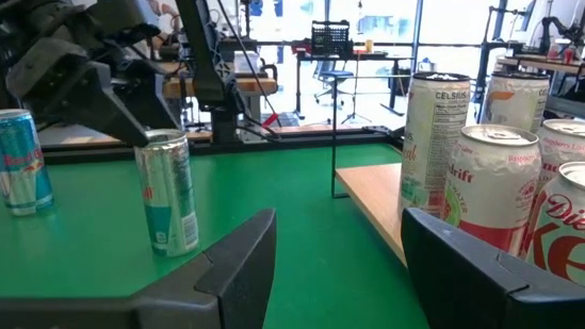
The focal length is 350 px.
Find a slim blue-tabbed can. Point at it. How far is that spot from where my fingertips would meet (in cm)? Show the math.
Where the fingertips would meet: at (351, 229), depth ≈ 10.9 cm
Slim blue-tabbed can: at (7, 125), depth ≈ 42.7 cm
Forward = object depth − fingertip depth = 42.7 − 10.9 = 31.8 cm
Right of the fingertips ≈ -39.3 cm
Down from the fingertips ≈ -7.4 cm
Distance = √(forward² + right² + down²) = √(31.8² + (-39.3)² + (-7.4)²) = 51.1 cm
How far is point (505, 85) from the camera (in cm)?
33.0
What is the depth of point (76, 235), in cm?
43.2
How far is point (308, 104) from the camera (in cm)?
336.9
